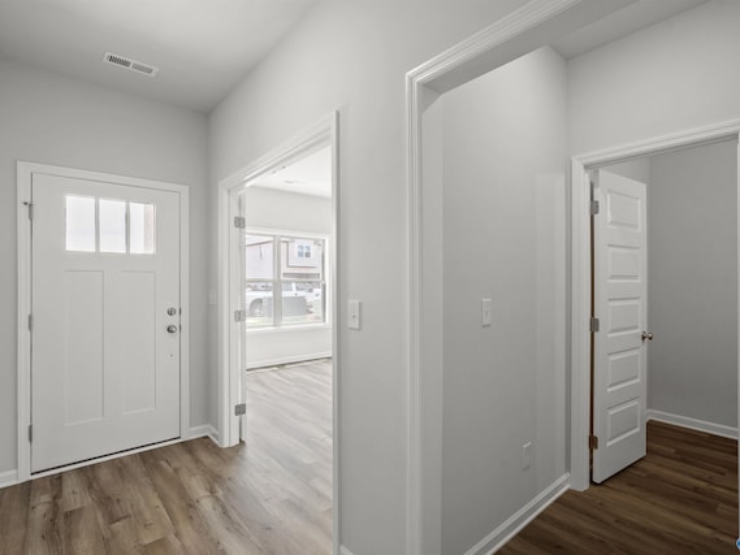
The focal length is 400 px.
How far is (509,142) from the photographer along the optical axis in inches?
85.5

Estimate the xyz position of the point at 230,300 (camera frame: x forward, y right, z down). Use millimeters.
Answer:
(3279, -1128, 190)

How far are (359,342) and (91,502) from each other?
2.06 metres

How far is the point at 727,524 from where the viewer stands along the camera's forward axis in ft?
7.19

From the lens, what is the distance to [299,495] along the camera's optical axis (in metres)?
2.54

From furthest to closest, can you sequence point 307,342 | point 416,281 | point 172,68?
1. point 307,342
2. point 172,68
3. point 416,281

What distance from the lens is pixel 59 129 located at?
2915 mm

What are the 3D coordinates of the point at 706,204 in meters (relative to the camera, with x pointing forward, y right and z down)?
(3.61, 3.04, -0.66)

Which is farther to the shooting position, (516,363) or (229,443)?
(229,443)

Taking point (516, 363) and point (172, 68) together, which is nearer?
point (516, 363)

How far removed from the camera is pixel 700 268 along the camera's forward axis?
3.63m

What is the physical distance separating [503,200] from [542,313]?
0.75 meters

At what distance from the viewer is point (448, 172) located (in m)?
1.83

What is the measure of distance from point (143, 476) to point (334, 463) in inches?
66.2

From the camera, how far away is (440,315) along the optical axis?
164 centimetres

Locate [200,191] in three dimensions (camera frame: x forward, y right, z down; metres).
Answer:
(3.53, -1.47, -0.75)

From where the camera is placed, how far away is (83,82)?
3.01 metres

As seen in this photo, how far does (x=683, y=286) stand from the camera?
12.2ft

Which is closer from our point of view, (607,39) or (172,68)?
(607,39)

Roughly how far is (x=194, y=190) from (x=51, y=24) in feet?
4.56

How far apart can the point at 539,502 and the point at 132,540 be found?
7.32ft

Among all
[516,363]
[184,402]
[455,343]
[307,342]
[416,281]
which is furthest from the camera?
[307,342]

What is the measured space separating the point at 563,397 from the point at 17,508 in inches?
133
